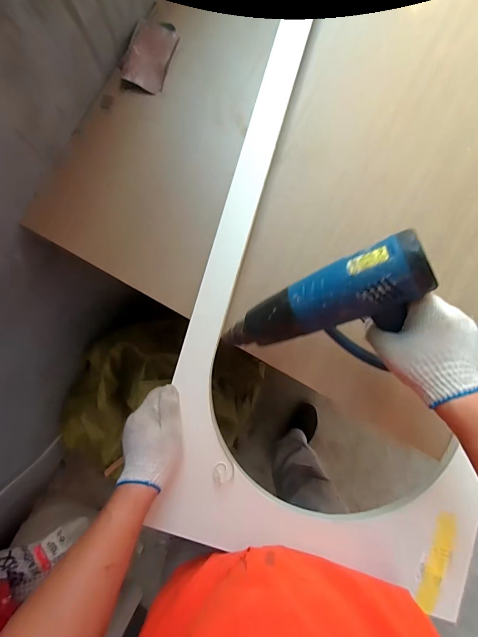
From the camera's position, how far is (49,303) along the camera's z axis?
0.712 meters

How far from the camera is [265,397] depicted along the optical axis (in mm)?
1281

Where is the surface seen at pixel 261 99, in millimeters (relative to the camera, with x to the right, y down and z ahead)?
(35, -345, 523)

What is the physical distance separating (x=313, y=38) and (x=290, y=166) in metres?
0.222

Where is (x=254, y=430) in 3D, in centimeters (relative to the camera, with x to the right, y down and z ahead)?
(6.0, 43.6, 129.6)

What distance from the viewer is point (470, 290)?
519 millimetres

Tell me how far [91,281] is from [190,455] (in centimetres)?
48.6

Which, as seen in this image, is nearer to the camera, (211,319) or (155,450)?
(155,450)

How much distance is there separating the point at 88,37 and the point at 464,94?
593 mm

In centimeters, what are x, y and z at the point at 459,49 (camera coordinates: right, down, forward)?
(36.6, -44.6, 55.1)

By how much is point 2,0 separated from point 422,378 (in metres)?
0.621

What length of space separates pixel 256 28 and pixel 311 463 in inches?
42.56

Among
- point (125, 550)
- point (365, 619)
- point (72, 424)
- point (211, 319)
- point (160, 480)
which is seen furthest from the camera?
point (72, 424)

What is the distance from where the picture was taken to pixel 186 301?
51.5 cm

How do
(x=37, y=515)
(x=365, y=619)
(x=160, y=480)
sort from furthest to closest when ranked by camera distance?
(x=37, y=515) → (x=160, y=480) → (x=365, y=619)

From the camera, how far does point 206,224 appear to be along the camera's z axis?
0.530m

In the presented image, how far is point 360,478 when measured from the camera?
1.243 meters

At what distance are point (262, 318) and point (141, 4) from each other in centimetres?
55.3

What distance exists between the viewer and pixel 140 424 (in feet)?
1.497

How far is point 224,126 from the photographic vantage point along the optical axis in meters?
0.546

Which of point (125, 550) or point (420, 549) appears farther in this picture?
point (420, 549)

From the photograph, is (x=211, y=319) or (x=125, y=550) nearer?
(x=125, y=550)

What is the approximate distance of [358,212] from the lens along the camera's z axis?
53.0cm
